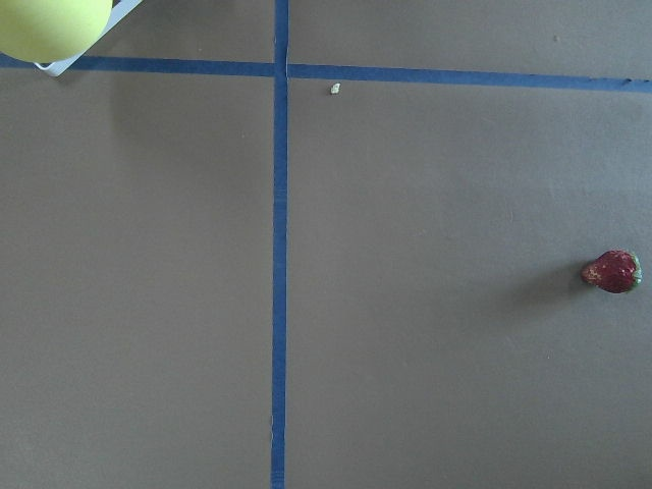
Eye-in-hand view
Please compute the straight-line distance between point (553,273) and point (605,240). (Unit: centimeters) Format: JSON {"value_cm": 4.8}
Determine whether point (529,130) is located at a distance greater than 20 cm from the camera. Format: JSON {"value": true}
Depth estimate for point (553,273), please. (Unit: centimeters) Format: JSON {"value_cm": 36.0}
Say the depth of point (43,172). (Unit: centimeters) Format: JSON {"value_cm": 32.8}
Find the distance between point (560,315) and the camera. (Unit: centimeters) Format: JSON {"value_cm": 36.1}
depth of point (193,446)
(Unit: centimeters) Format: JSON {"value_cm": 34.0}
